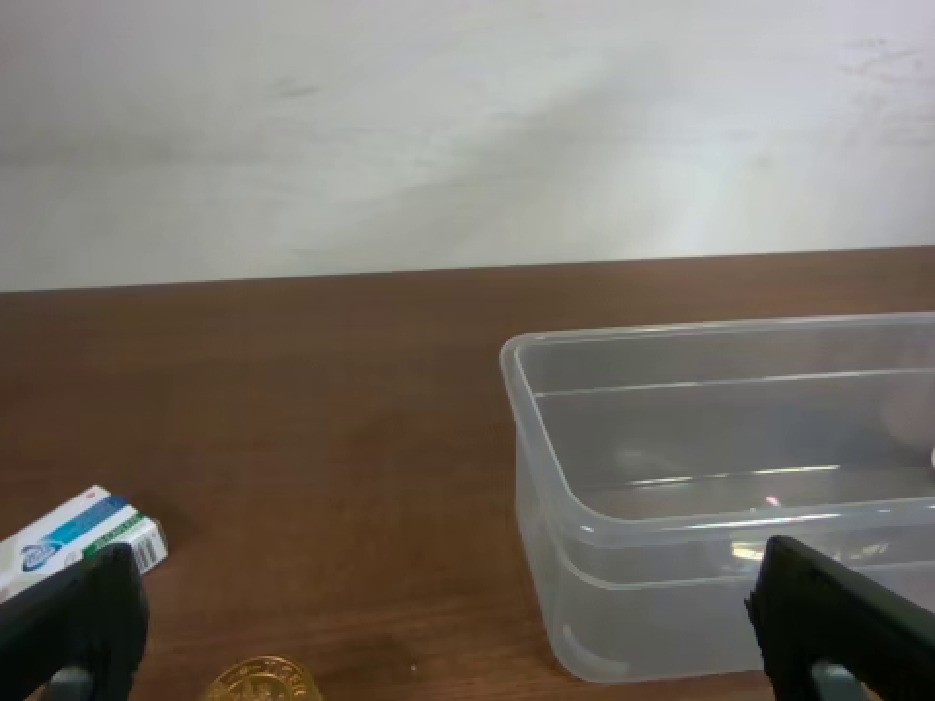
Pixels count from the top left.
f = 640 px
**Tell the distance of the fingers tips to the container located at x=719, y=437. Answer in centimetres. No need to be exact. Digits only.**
29

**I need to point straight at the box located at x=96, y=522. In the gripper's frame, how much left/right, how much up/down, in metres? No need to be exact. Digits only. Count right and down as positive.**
[-0.17, 0.13]

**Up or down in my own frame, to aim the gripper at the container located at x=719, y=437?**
down

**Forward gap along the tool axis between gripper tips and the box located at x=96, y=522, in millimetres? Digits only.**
163

